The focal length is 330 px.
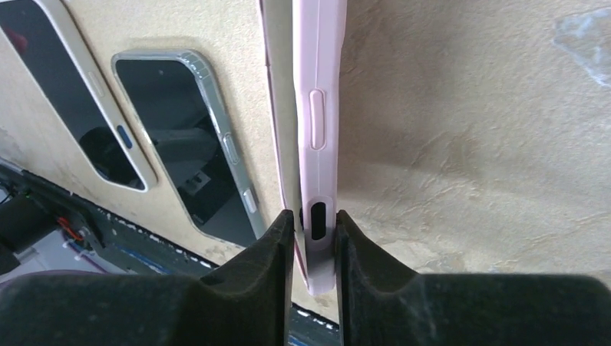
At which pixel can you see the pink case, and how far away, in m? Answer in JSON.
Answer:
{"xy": [320, 108], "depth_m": 0.096}

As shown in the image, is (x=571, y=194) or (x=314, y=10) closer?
(x=314, y=10)

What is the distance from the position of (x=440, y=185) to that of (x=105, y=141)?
0.25 metres

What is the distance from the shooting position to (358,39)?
0.437 ft

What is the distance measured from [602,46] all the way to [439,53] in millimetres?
47

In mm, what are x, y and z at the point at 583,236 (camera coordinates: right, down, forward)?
(116, 27, 133)

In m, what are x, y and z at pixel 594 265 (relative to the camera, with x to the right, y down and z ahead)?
(0.125, 0.040, 0.137)

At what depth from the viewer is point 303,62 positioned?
0.289ft

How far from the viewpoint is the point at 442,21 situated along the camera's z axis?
4.53 inches

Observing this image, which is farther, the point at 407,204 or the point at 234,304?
the point at 407,204

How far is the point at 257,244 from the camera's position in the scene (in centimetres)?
10.2

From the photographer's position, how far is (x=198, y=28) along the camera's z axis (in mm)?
170

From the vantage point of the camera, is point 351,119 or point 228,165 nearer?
point 351,119

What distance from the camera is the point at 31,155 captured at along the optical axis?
0.41m

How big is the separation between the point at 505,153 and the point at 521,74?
0.03m

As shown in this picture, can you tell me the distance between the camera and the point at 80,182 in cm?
38.1

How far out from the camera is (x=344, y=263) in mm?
114

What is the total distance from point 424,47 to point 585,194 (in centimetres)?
8.4
